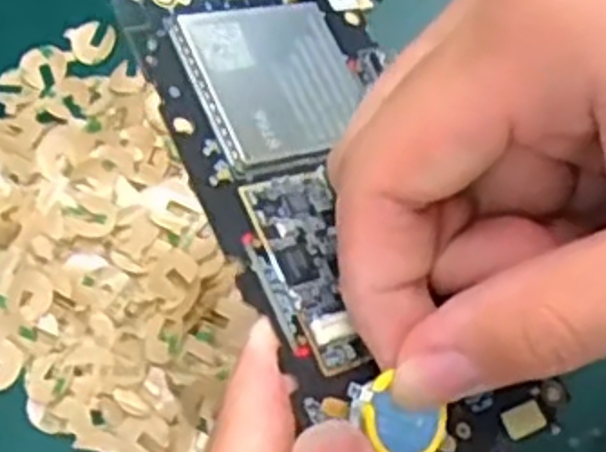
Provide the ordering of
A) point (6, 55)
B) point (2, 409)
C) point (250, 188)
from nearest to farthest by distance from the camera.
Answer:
1. point (250, 188)
2. point (2, 409)
3. point (6, 55)

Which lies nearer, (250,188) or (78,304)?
(250,188)

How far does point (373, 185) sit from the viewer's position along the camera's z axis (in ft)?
0.622

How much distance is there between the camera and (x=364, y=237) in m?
0.195

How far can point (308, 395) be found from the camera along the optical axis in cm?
20.4

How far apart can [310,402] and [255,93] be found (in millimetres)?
71

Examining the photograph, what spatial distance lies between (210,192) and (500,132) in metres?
0.066

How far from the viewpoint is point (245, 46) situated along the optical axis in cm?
23.6

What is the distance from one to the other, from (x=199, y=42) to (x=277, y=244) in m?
0.050

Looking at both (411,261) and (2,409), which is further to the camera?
(2,409)

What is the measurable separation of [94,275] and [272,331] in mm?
161

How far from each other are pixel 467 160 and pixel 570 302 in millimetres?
32

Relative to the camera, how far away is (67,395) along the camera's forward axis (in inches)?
13.62

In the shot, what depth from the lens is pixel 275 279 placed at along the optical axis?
21.2 cm

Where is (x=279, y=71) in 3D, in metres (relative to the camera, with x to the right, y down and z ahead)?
(-0.005, -0.036, 0.237)

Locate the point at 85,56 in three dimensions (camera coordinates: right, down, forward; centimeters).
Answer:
(-8.2, -6.4, 38.9)

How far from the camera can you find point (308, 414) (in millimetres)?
202

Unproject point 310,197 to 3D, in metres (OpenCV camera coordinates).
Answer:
(0.002, -0.006, 0.227)

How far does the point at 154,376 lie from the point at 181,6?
0.487 feet

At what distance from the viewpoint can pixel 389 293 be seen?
201 millimetres

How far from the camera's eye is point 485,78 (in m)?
0.175

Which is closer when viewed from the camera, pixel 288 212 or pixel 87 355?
pixel 288 212

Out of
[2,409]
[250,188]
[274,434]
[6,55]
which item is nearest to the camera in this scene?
[274,434]
